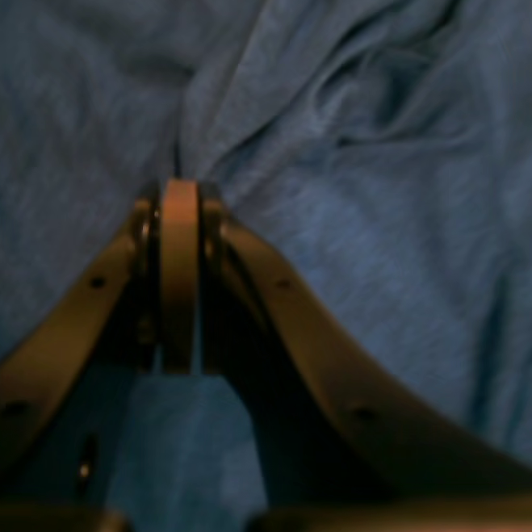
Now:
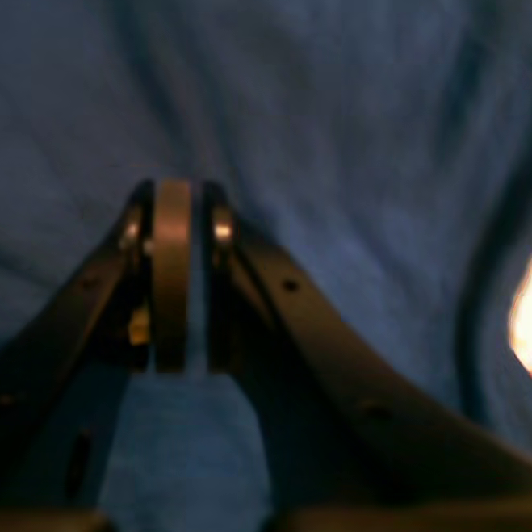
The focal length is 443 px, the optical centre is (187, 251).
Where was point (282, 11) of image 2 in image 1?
out of view
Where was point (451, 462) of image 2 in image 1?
on the gripper
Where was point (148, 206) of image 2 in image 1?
on the gripper
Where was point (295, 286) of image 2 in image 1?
on the gripper
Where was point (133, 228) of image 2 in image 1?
on the gripper
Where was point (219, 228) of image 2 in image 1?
on the gripper
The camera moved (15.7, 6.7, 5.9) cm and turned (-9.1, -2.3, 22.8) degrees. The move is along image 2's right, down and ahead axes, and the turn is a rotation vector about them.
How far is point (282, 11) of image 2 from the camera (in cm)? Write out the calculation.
In image 1: out of view, so can't triangulate
Depth: about 13.7 cm
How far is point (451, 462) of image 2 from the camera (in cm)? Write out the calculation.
In image 1: it moves with the camera, so can't triangulate
Depth: about 5.0 cm
